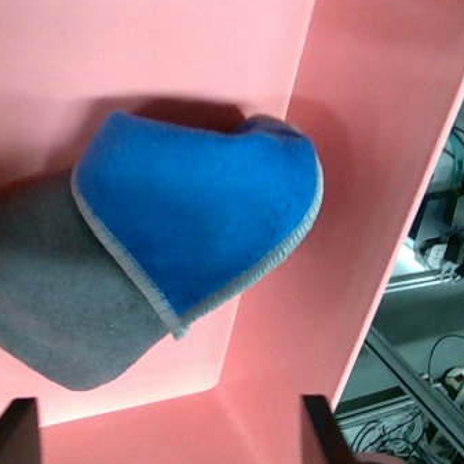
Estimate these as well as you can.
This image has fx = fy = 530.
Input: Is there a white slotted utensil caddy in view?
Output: no
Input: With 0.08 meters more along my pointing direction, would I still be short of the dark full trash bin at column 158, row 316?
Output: no dark full trash bin in view
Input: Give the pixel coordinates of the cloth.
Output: column 135, row 256
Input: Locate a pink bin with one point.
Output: column 412, row 132
